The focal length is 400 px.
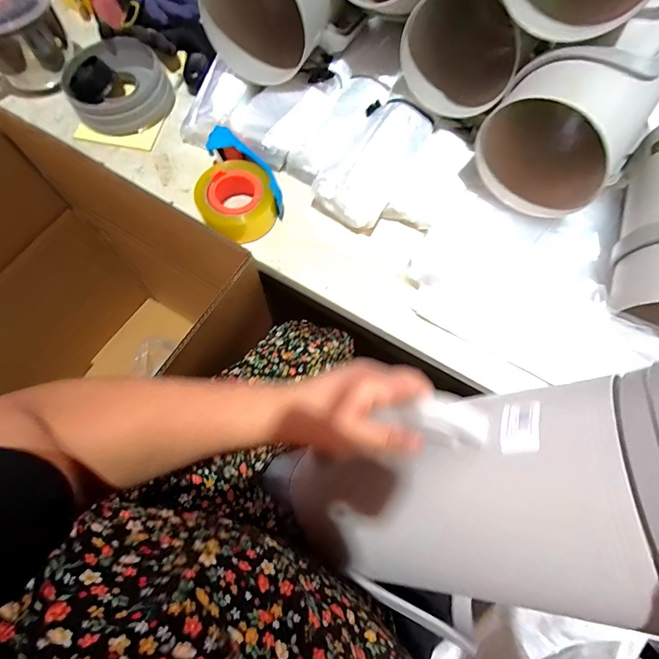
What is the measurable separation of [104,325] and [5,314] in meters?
0.281

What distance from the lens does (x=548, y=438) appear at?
251 mm

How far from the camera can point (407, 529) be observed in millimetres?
321

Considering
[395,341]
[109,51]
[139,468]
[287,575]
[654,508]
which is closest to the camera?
[654,508]

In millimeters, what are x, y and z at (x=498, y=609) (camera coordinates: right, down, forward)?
(233, 384, 545)

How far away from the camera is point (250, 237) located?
574mm

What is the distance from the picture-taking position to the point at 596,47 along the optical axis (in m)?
0.445

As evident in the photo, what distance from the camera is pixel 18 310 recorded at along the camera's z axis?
0.805m

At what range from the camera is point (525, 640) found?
0.533 m

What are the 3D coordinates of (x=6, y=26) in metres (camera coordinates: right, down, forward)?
(-0.423, -0.397, 0.520)

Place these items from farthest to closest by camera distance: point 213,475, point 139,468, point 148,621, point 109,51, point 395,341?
point 109,51
point 395,341
point 213,475
point 139,468
point 148,621

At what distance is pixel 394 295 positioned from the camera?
1.816 ft

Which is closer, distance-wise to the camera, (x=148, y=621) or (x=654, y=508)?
(x=148, y=621)

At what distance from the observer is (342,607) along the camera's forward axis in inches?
10.26

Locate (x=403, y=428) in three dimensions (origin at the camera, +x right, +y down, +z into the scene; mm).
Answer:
(54, 72, 287)

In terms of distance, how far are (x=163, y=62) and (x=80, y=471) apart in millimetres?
638

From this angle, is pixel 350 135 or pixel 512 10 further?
pixel 350 135

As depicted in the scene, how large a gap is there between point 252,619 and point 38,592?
0.106 m

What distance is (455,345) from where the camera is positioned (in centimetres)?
53.2

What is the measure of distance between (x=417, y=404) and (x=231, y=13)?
60.2 cm

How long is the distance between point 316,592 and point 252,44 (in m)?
0.705

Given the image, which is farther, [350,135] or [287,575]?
[350,135]

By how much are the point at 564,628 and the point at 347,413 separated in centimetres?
48.4
